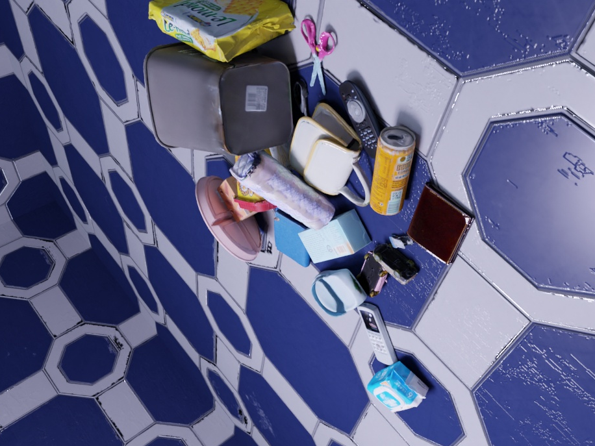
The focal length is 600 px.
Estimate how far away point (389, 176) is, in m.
0.931
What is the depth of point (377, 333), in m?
1.280
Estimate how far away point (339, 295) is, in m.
1.233
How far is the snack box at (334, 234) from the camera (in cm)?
120.5
